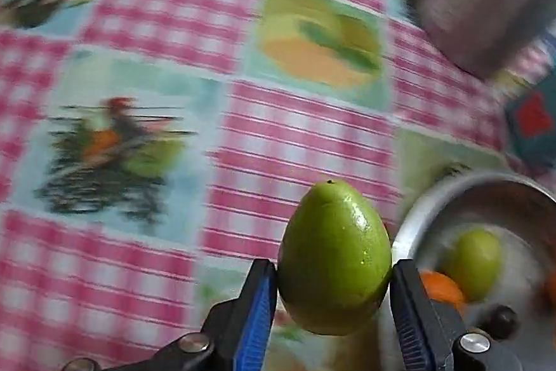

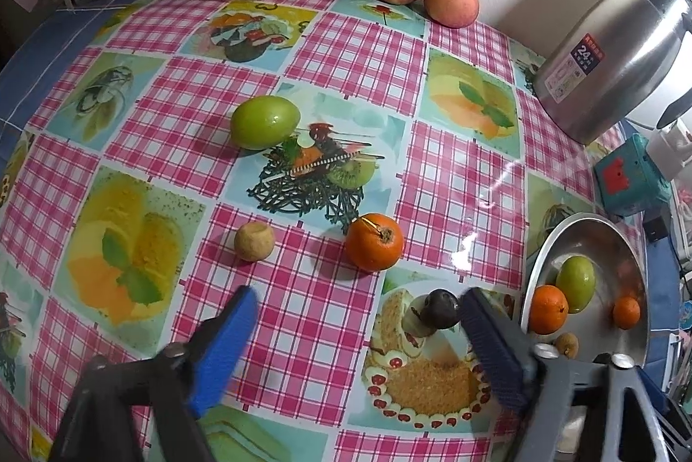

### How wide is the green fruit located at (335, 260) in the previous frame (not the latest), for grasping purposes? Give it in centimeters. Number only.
3.3

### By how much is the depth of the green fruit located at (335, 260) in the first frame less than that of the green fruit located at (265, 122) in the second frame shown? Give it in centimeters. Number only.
8.6

